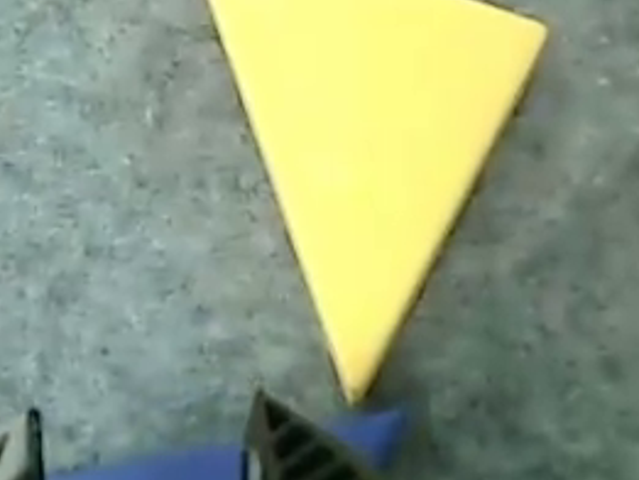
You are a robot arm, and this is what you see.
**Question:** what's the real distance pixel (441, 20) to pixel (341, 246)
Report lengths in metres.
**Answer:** 0.039 metres

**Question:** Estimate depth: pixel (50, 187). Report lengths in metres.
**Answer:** 0.169 metres

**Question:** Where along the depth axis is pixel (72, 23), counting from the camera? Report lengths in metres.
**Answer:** 0.179 metres

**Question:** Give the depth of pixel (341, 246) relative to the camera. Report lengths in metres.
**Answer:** 0.158 metres

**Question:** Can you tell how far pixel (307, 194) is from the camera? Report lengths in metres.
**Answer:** 0.161 metres

